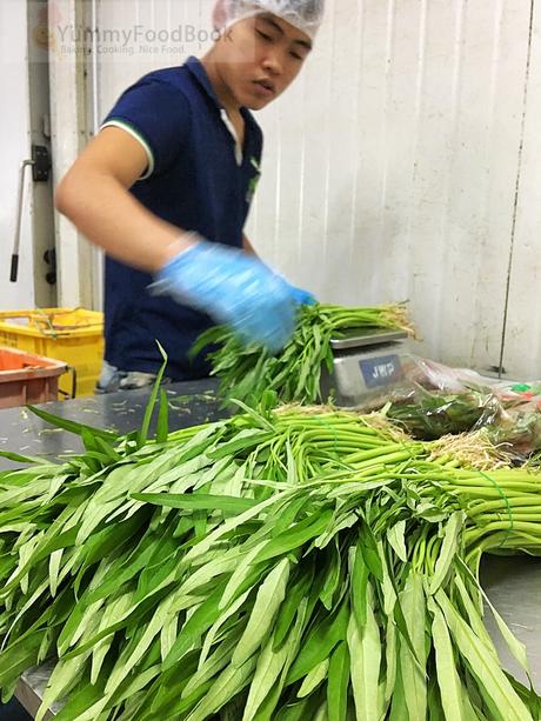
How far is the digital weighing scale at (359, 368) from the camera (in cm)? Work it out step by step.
Endpoints: (321, 374), (404, 373)
Real span ≈ 17.9 cm
Span in pixels = √((404 - 321)² + (374 - 373)²) = 83 px
Focal length ≈ 660 px
Distance from the camera = focal length · real span / span in pixels = 660 · 17.9 / 83 = 142.3 cm
